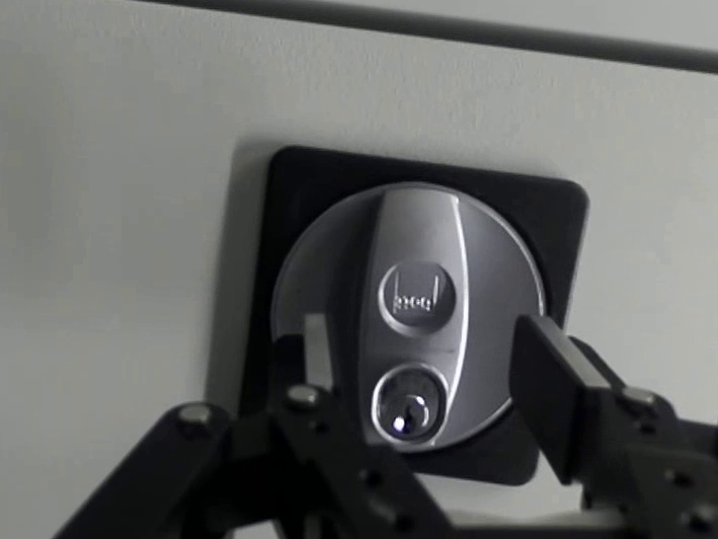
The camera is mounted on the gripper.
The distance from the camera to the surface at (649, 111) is 197 mm.
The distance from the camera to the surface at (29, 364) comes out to 189 mm.
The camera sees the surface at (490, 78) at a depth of 190 mm.
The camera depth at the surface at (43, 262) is 186 mm.
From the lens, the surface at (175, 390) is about 194 mm away.
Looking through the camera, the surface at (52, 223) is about 185 mm away.
